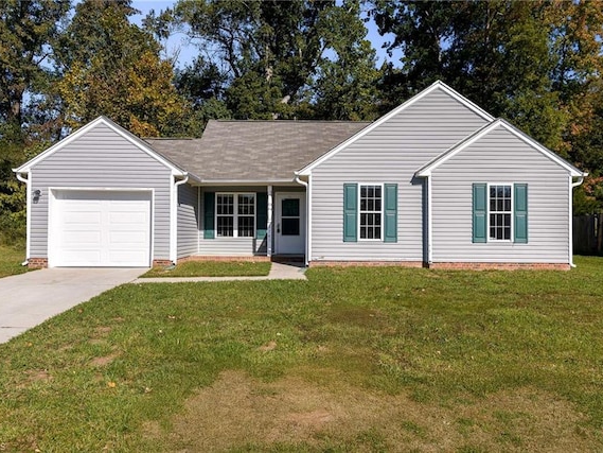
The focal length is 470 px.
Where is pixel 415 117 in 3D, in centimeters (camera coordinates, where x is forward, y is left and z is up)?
(1362, -334, 318)

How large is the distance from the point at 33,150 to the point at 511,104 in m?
27.6

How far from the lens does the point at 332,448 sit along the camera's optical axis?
3.36 meters

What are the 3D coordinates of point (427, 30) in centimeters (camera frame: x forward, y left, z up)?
(2887, -780, 1212)

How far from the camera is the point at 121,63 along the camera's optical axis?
28.9 meters

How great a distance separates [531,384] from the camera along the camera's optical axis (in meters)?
4.54

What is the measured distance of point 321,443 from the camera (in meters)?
3.42

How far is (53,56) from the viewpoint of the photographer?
35.1m

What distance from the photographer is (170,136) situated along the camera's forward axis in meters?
29.6

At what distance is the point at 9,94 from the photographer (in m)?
36.5

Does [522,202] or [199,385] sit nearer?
[199,385]

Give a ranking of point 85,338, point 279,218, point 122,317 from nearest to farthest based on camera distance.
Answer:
point 85,338
point 122,317
point 279,218

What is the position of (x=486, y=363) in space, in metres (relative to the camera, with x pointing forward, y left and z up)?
(5.12, -2.03, -1.50)

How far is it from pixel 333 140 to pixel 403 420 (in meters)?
14.6

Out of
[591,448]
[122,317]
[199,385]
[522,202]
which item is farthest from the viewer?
[522,202]

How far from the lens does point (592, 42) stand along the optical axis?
28499mm

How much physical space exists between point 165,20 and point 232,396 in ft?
112

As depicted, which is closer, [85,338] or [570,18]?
[85,338]

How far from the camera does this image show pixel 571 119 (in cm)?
2906

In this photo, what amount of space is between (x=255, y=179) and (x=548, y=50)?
780 inches

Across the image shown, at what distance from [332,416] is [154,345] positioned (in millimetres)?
2720

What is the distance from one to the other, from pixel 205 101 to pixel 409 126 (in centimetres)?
2307

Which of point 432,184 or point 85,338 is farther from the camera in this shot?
point 432,184
